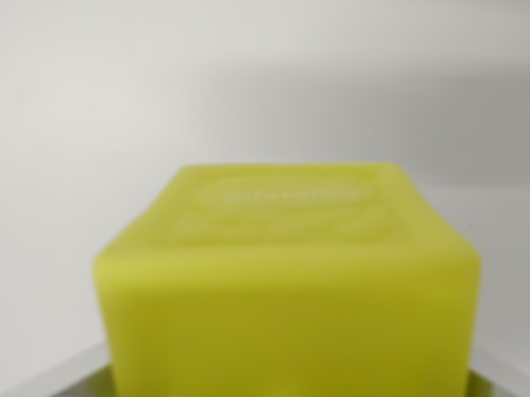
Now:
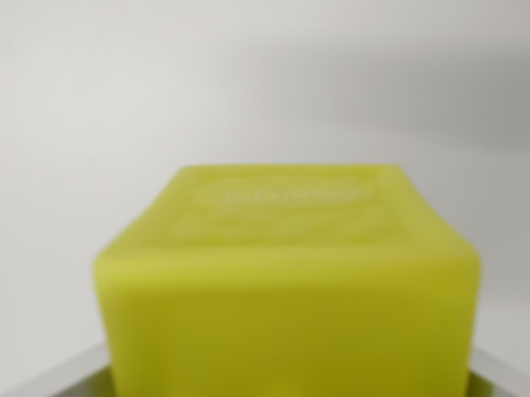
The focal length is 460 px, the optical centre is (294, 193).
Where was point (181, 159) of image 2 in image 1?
[150, 186]
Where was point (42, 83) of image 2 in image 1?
out of view
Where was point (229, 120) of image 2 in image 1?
[210, 137]
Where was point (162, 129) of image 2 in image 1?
[125, 148]
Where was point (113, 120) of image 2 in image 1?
[62, 137]
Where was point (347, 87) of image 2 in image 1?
[360, 95]
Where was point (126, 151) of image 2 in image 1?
[80, 176]
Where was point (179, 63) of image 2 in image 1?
[145, 64]
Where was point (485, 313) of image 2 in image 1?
[528, 371]
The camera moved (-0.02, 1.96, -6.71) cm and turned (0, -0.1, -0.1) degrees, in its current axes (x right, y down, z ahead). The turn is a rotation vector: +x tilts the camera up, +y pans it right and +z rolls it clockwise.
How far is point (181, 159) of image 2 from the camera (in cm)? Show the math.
In image 1: (150, 186)
Lens distortion: small
Corrected for the turn = (150, 186) rotated by (0, 0.1, 0.1) degrees = (151, 186)
Shift in x = 151 - 181 = -30 px
Pixels from centre = 151 - 294 = -143 px
Depth = (focal length * move right - pixels from centre * move ahead) / shift = (460 * (-0.02) - (-143) * (-6.71)) / (-30) = (-9.2 - 959.53) / (-30) = -968.73 / (-30) = 32.3 cm
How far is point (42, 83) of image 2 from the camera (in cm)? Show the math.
In image 1: out of view, so can't triangulate
Depth ~ 31.3 cm
